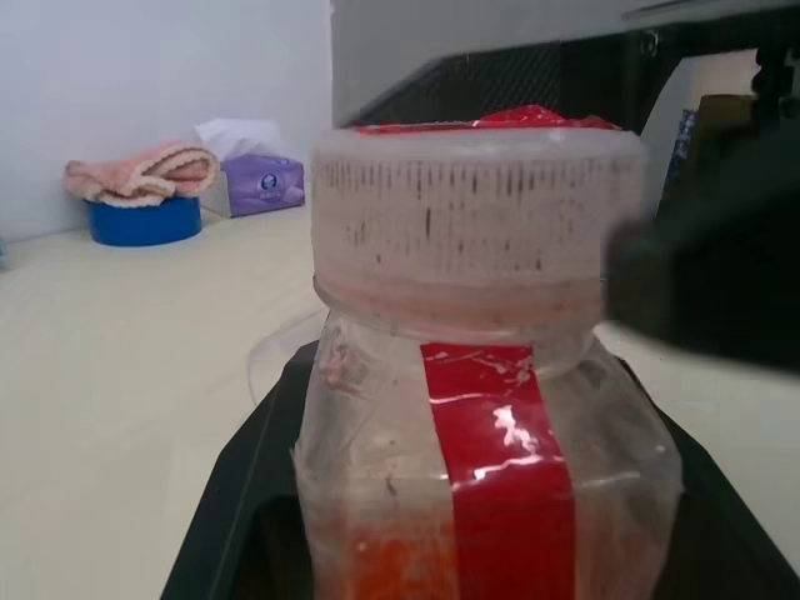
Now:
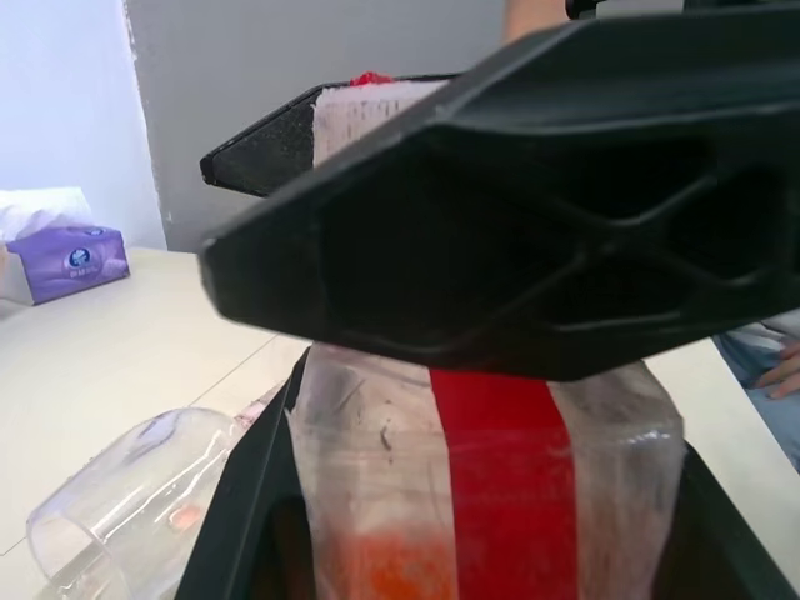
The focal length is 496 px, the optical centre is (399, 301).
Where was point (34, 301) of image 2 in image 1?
[231, 214]
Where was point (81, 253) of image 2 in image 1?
[271, 178]
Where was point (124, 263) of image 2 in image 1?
[301, 192]
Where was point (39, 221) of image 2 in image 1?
[242, 147]
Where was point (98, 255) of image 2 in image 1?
[282, 182]
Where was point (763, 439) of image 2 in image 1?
out of view
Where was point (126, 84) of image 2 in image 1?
[323, 30]
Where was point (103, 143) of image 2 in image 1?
[296, 83]
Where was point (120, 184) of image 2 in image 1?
[305, 123]
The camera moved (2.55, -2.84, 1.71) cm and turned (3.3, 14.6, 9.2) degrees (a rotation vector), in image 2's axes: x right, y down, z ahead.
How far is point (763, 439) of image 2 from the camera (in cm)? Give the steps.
Same point in image 1: out of view, so can't triangulate
Depth ≈ 31.3 cm
